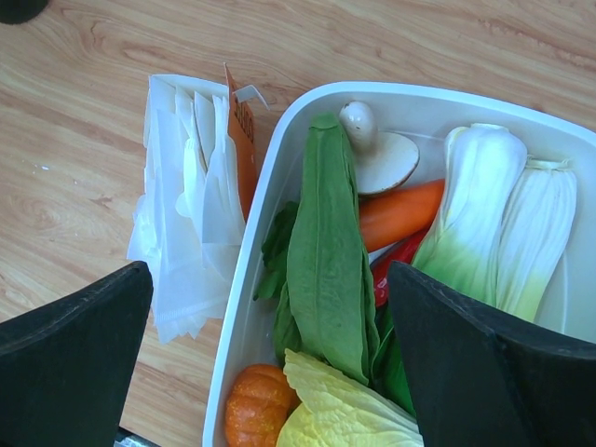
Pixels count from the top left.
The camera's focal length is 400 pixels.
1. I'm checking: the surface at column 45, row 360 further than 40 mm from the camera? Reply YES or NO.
YES
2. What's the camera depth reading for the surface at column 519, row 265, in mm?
328
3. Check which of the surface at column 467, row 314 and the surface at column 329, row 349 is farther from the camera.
surface at column 329, row 349
